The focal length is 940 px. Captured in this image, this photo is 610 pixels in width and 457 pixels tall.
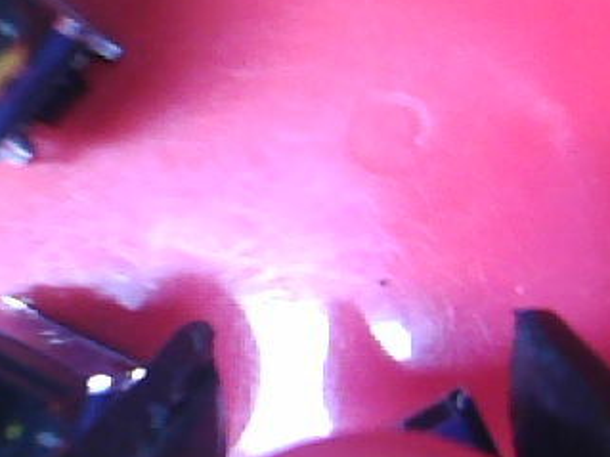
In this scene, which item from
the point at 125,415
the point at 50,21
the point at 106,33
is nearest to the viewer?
the point at 125,415

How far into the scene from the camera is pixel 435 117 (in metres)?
0.170

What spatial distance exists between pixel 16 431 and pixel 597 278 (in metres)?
0.096

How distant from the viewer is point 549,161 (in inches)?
6.51

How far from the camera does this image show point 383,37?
0.173 meters

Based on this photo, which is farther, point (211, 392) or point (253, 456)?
point (253, 456)

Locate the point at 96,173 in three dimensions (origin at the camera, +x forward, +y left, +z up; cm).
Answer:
(18.1, 3.9, 1.1)

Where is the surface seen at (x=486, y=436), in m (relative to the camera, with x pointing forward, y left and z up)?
(0.156, -0.030, -0.034)

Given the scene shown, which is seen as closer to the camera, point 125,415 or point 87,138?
point 125,415

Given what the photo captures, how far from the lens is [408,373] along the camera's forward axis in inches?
6.62

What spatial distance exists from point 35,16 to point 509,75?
0.270ft

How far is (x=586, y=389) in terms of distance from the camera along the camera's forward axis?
9.3cm

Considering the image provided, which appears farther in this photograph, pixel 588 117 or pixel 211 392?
pixel 588 117

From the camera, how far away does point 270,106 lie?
0.176 m

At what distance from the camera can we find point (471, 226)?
0.550 feet

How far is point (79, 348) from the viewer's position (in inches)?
6.35

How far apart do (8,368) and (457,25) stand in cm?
9.5

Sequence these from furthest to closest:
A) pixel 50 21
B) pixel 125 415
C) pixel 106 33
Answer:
pixel 106 33 > pixel 50 21 > pixel 125 415

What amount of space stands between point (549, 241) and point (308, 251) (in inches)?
1.70

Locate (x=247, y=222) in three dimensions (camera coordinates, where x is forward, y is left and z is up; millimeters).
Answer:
(175, 11, 1)

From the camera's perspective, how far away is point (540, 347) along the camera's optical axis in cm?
10.3

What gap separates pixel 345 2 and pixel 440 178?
0.038 metres
